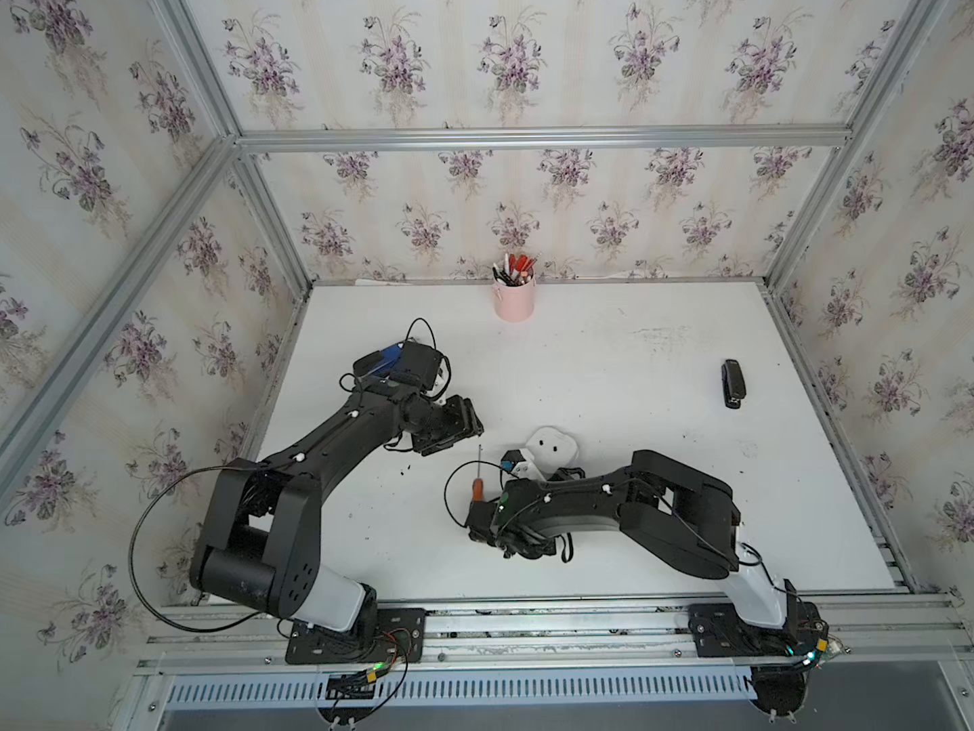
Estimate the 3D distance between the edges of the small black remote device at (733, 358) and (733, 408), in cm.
11.0
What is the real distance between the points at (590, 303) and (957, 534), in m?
0.772
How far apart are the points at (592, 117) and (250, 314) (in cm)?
83.1
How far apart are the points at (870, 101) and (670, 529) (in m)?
0.890
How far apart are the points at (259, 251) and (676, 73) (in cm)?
93.1
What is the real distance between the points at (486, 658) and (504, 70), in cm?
97.7
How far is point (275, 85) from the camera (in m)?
0.900
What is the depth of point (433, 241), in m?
1.186
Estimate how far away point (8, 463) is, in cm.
51.6
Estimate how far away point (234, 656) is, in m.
0.734
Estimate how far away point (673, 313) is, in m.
1.192
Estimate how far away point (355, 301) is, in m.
1.217
